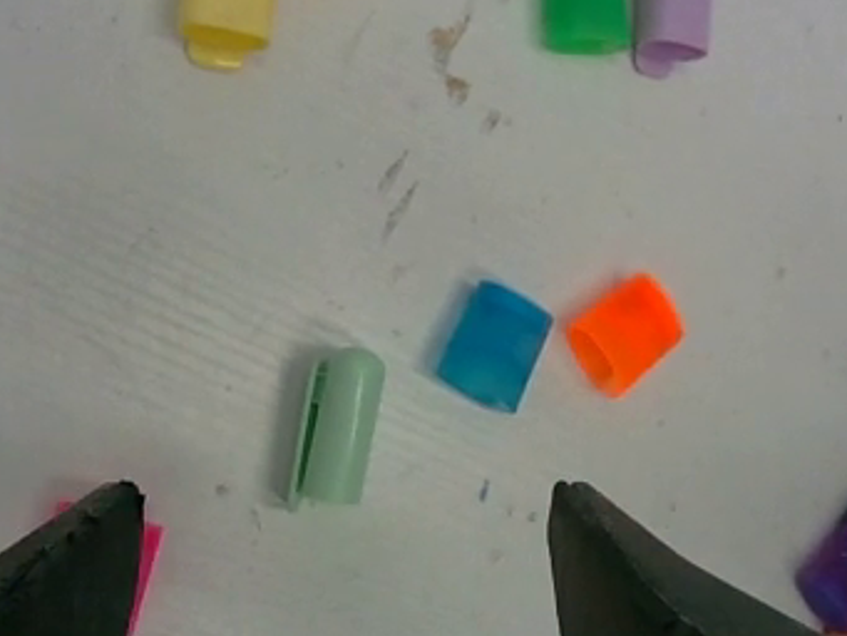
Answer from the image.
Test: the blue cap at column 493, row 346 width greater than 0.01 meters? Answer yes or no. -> Yes.
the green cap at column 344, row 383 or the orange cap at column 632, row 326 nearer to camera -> Comparing the green cap at column 344, row 383 and the orange cap at column 632, row 326, the smaller distance from the camera belongs to the green cap.
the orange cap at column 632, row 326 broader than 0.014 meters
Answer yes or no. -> Yes.
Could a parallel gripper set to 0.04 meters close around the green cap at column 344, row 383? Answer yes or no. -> Yes.
